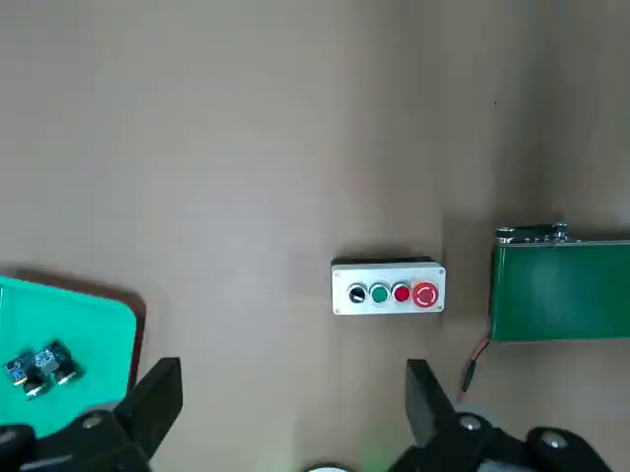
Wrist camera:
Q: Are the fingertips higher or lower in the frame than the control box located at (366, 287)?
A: lower
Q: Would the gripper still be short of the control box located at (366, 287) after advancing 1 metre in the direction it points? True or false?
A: false
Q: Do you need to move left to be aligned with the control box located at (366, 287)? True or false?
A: false
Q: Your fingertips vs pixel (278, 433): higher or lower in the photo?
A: higher
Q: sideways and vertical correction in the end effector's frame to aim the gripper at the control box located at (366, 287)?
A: right: 7.6 cm; down: 7.2 cm
